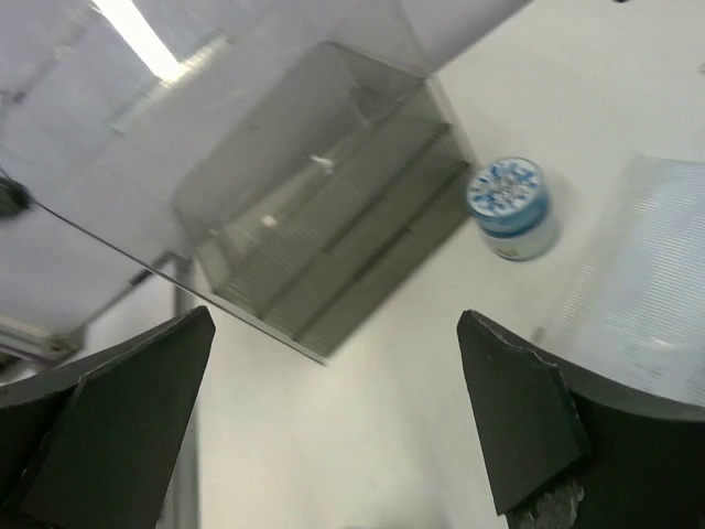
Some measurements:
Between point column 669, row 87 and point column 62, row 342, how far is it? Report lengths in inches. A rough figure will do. Around 39 in.
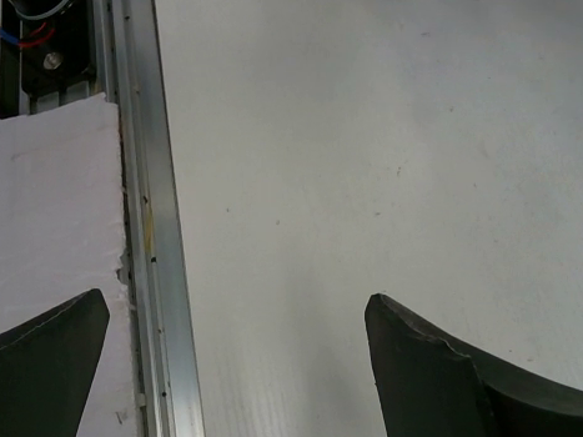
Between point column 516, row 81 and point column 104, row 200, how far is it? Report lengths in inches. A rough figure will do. Around 12 in.
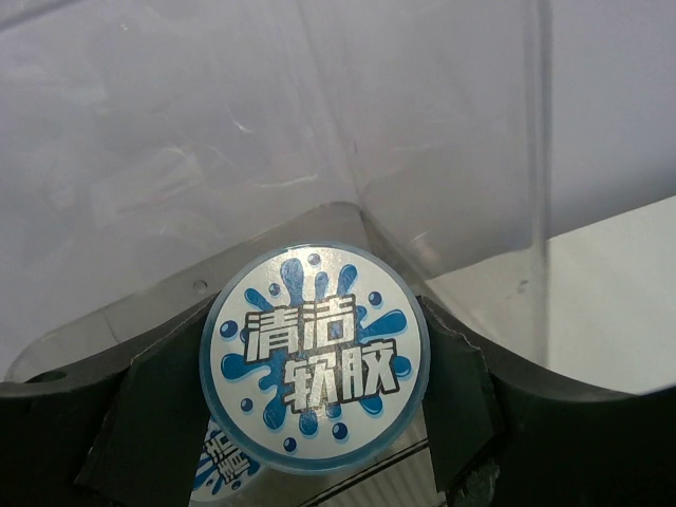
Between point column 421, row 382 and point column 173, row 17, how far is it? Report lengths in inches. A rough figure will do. Around 12 in.
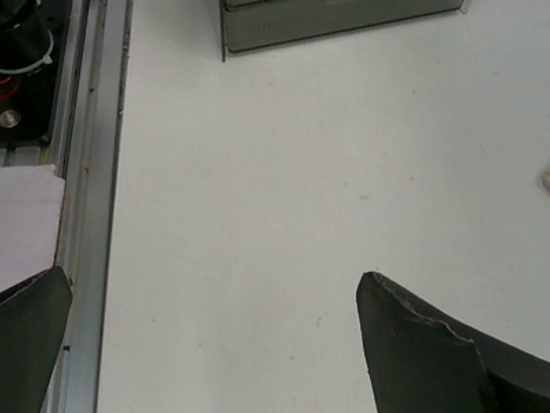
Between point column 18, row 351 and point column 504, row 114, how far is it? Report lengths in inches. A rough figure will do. Around 19 in.
